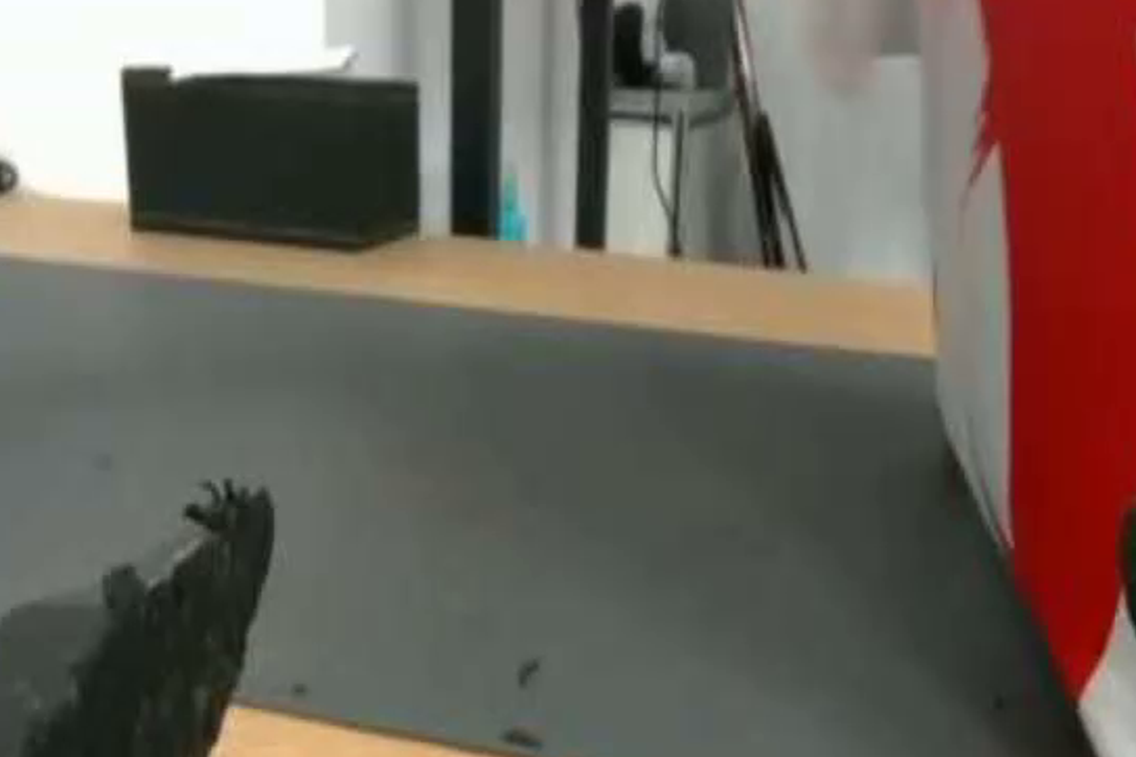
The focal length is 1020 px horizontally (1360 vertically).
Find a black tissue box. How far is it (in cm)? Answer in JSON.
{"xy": [275, 151], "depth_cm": 77.9}
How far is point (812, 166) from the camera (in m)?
2.934
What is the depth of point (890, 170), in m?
2.885
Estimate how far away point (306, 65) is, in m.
0.780
